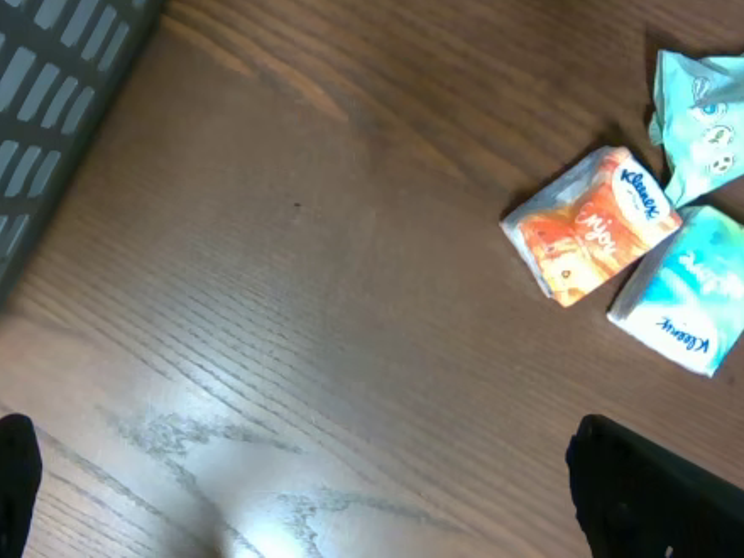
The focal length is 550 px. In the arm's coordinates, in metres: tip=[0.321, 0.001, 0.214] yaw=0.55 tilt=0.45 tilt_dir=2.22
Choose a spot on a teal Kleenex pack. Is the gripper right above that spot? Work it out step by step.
Teal Kleenex pack: pixel (697, 288)
Going straight down, the gripper lands at: (313, 313)
Gap right in the picture ≈ 0.193 m
Gap up in the picture ≈ 0.018 m
Picture right, in the arm's axes = (cos(yaw), sin(yaw)) = (cos(0.55), sin(0.55)) = (0.853, 0.523)
Picture up, in the arm's axes = (-sin(yaw), cos(yaw)) = (-0.523, 0.853)
Move = gap right · picture right + gap up · picture up = 0.193 · (0.853, 0.523) + 0.018 · (-0.523, 0.853) = (0.155, 0.116) m
Target = tip + move = (0.321, 0.001) + (0.155, 0.116) = (0.476, 0.117) m
Distance to move = √(0.155² + 0.116²) = 0.194 m
Lined up (within 0.02 m)? 0.194 ≥ 0.02, so no
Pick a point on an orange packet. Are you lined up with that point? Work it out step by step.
Orange packet: pixel (601, 217)
Going straight down, the gripper lands at: (313, 313)
Gap right in the picture ≈ 0.143 m
Gap up in the picture ≈ 0.053 m
Picture right, in the arm's axes = (cos(yaw), sin(yaw)) = (cos(0.55), sin(0.55)) = (0.853, 0.523)
Picture up, in the arm's axes = (-sin(yaw), cos(yaw)) = (-0.523, 0.853)
Move = gap right · picture right + gap up · picture up = 0.143 · (0.853, 0.523) + 0.053 · (-0.523, 0.853) = (0.094, 0.120) m
Target = tip + move = (0.321, 0.001) + (0.094, 0.120) = (0.415, 0.121) m
Distance to move = √(0.094² + 0.120²) = 0.152 m
Lined up (within 0.02 m)? 0.152 ≥ 0.02, so no
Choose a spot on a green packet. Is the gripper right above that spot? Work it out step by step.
Green packet: pixel (743, 103)
Going straight down, the gripper lands at: (313, 313)
Gap right in the picture ≈ 0.207 m
Gap up in the picture ≈ 0.108 m
Picture right, in the arm's axes = (cos(yaw), sin(yaw)) = (cos(0.55), sin(0.55)) = (0.853, 0.523)
Picture up, in the arm's axes = (-sin(yaw), cos(yaw)) = (-0.523, 0.853)
Move = gap right · picture right + gap up · picture up = 0.207 · (0.853, 0.523) + 0.108 · (-0.523, 0.853) = (0.120, 0.200) m
Target = tip + move = (0.321, 0.001) + (0.120, 0.200) = (0.441, 0.201) m
Distance to move = √(0.120² + 0.200²) = 0.233 m
Lined up (within 0.02 m)? 0.233 ≥ 0.02, so no
